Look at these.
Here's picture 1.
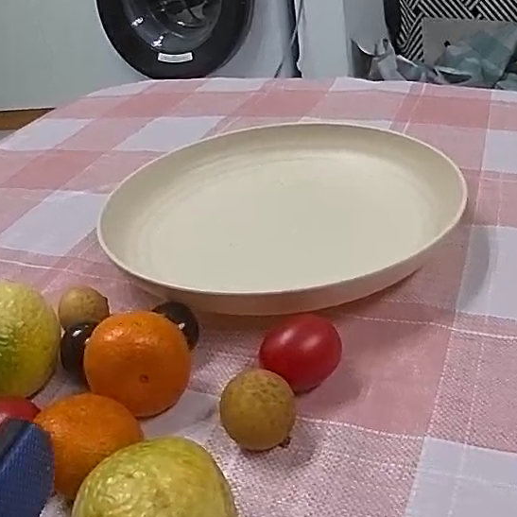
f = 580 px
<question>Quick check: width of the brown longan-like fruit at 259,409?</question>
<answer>around 2.8 centimetres</answer>
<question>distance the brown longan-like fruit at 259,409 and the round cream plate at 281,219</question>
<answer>around 15.7 centimetres</answer>
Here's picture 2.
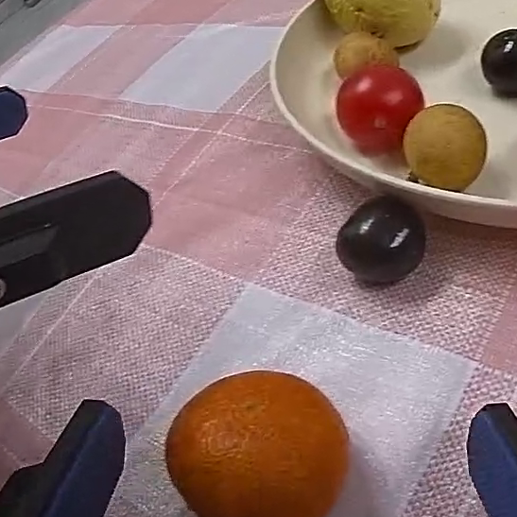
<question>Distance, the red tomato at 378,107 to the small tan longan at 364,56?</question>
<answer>around 3.6 centimetres</answer>
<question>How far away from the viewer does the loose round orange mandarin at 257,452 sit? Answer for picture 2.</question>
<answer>around 11.1 centimetres</answer>
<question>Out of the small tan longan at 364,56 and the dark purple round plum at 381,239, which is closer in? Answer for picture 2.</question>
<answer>the dark purple round plum</answer>
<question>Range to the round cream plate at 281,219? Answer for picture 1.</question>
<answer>around 32.5 centimetres</answer>
